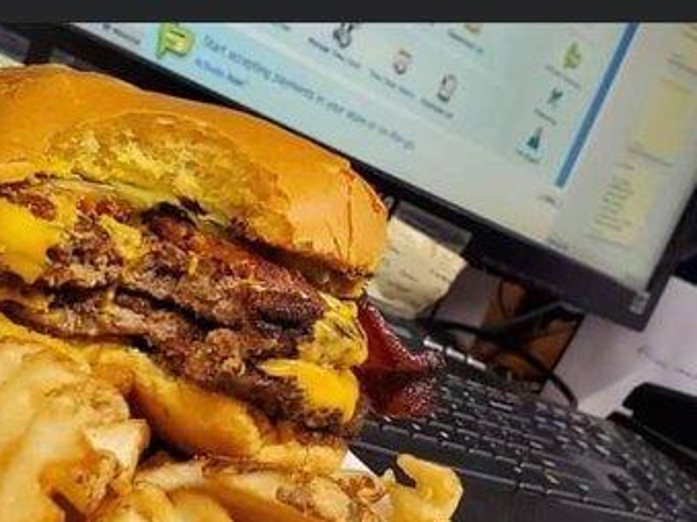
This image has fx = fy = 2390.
How far off is the burger bottom bun @ column 208, row 416 from the beef patty @ column 155, row 296? Report lengths in cm. Digits only. Answer: 3.1
Please tell me the depth of the toasted bun @ column 167, row 157 as seen from the camera. Report lengths in cm. Digits only. Answer: 57.7
How far is the beef patty @ column 155, row 296 from where the picture was taken? Report lengths in cm. Digits only. Answer: 56.7
Estimate the camera's range to the burger bottom bun @ column 208, row 416. Report lengths in cm. Digits only. Answer: 56.1
How far is the spot at column 338, row 214 to the toasted bun @ column 167, row 157? Report lengths in cm. Digits only. Answer: 4.4
How far away from the viewer does the spot at column 313, row 420 sit? Report lengths in cm. Digits only. Answer: 57.8
